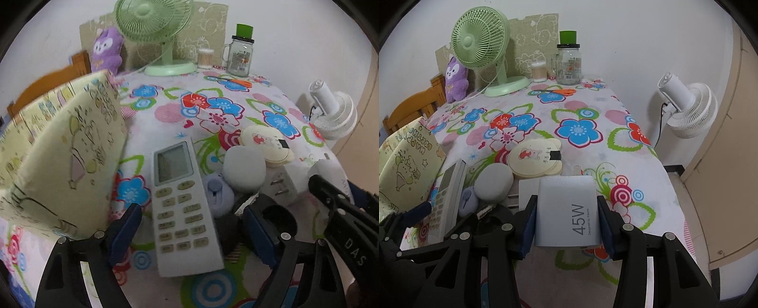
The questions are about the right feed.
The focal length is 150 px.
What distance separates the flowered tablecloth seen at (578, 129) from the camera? 24.8 cm
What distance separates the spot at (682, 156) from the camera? 92.5 cm
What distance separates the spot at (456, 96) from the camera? 41.9 cm
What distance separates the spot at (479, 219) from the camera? 12.9 cm
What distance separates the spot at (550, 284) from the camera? 9.6 cm
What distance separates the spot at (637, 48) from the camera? 41.1 cm
